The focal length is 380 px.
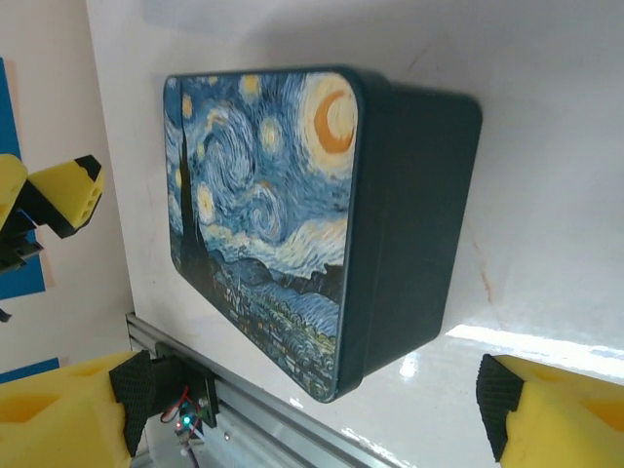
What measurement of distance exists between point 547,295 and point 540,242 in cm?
2.2

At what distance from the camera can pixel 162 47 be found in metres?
0.42

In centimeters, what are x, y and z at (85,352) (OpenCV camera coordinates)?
(-42.9, 22.6, 72.5)

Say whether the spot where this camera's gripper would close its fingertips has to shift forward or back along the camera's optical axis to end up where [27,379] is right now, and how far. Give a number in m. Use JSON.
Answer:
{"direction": "back", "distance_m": 0.020}

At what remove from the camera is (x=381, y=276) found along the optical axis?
14.6cm

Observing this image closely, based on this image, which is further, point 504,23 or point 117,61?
point 117,61

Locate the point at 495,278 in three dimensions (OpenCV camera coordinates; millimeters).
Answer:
(82, 20, 168)

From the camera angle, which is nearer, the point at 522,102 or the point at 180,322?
the point at 522,102

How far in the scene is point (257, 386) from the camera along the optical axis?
14.24 inches

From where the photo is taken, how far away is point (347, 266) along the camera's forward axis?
132 millimetres

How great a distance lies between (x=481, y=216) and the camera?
0.556ft

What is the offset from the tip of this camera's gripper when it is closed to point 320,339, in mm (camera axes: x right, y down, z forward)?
(3, 8, 55)

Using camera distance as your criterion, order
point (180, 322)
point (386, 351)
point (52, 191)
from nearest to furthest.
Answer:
1. point (386, 351)
2. point (52, 191)
3. point (180, 322)

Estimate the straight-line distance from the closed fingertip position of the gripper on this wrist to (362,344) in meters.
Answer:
0.06

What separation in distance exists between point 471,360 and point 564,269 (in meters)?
0.06

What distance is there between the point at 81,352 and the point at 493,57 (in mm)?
817

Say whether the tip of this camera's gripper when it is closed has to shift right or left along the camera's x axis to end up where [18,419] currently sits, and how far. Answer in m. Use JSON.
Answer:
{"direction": "left", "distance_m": 0.054}

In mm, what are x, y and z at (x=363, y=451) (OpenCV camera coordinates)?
(36, 146, 255)

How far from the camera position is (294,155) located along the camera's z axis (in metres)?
0.14

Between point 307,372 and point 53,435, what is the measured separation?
0.360ft

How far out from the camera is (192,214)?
232mm

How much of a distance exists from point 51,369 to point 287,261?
739 millimetres

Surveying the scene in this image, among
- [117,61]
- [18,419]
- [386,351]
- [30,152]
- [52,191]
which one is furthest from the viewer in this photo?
[30,152]

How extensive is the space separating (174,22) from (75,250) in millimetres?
510

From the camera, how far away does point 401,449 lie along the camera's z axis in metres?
0.23

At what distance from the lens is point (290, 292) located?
160 millimetres

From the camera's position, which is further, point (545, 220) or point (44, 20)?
point (44, 20)
